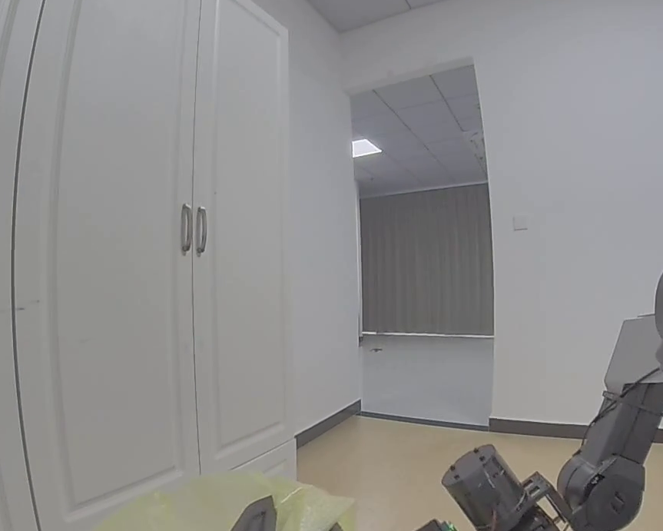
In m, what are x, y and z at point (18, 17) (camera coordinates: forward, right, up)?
(0.506, -0.526, 0.450)

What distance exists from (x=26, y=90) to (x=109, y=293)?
1.292ft

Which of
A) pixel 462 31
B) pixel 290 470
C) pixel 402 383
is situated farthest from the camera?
pixel 402 383

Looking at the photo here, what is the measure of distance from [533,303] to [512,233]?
438 millimetres

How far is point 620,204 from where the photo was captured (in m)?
2.026

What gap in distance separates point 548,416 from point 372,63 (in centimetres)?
269.5

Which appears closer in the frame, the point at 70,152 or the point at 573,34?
the point at 70,152

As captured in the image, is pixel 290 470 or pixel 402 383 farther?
pixel 402 383

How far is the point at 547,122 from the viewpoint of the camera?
224.2cm

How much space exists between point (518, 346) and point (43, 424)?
2.413m

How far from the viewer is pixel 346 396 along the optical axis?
8.915 feet

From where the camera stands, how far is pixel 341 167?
2830 millimetres

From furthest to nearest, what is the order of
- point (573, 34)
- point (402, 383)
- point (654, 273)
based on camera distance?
point (402, 383)
point (573, 34)
point (654, 273)

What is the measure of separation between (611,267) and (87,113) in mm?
2501

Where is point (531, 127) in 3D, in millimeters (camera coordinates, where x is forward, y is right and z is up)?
(2290, 1231, 852)

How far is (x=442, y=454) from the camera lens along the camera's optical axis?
6.654 ft

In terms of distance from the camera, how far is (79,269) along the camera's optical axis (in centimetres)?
61.9

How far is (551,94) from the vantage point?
2221mm

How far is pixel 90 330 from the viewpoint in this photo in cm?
62.8

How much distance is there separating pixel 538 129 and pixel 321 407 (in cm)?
217.7

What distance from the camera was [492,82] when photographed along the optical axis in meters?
2.410

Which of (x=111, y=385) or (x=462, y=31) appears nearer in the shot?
(x=111, y=385)

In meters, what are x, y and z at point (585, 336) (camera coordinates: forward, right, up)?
(2.102, 1.483, -0.387)
